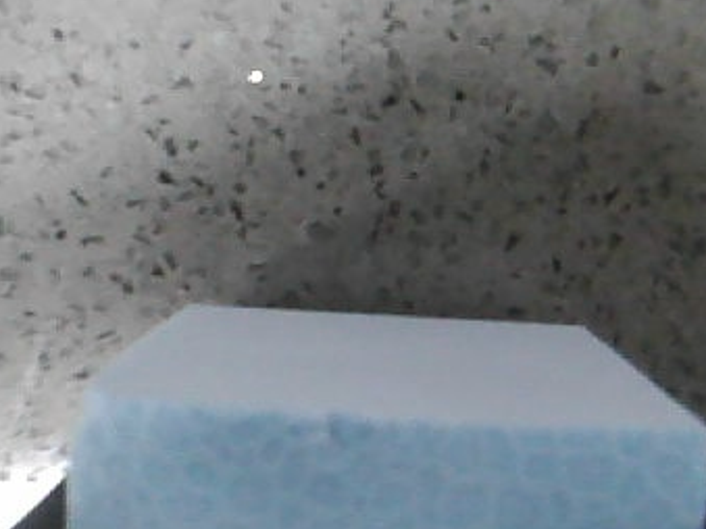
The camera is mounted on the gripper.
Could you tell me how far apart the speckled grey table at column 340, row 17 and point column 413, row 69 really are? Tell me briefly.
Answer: Best guess: 1.4 cm.
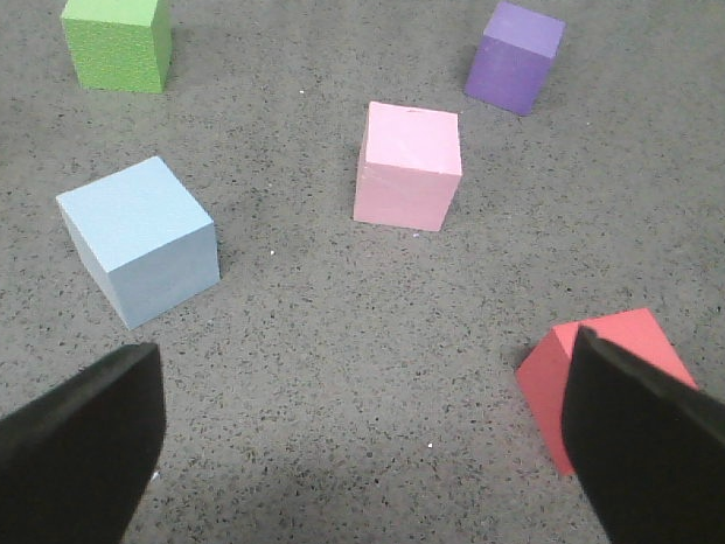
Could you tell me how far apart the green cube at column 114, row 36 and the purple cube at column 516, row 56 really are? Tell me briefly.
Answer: Best guess: 30.6 cm.
